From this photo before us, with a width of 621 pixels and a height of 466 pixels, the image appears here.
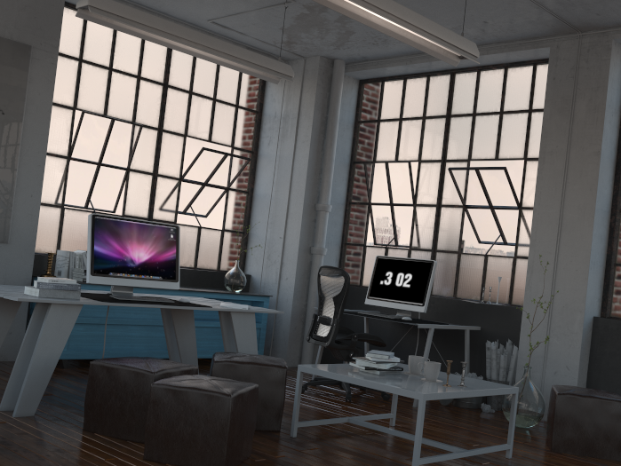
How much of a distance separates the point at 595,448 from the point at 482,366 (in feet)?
6.52

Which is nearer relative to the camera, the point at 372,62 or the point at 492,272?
the point at 492,272

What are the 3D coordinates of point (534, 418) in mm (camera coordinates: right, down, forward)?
(1682, 1395, 5809)

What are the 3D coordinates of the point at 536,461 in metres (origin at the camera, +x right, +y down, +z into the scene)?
(1.41, 1.43, 4.83)

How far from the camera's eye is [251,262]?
869 centimetres

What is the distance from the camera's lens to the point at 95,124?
7339mm

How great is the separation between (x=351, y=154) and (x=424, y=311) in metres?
2.46

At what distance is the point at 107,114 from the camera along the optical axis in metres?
7.56

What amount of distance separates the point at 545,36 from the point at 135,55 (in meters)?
3.84

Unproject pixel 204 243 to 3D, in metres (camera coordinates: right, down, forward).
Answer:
(-1.12, 0.11, 8.41)

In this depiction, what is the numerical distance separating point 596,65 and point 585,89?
0.69 ft

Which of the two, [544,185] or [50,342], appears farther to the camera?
[544,185]

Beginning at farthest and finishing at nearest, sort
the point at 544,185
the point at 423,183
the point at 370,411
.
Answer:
the point at 423,183
the point at 544,185
the point at 370,411

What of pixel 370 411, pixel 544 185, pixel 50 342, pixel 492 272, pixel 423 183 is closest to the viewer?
pixel 50 342

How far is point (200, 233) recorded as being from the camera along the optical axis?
8.34 meters

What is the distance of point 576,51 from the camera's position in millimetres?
6558

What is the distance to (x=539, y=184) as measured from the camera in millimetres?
6662

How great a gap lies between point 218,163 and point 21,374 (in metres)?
3.82

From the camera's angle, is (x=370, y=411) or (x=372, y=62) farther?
(x=372, y=62)

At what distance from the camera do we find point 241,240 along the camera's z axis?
8748 millimetres

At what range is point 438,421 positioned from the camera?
588cm

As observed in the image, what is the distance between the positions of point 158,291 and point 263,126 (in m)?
2.53

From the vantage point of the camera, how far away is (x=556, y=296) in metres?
6.43
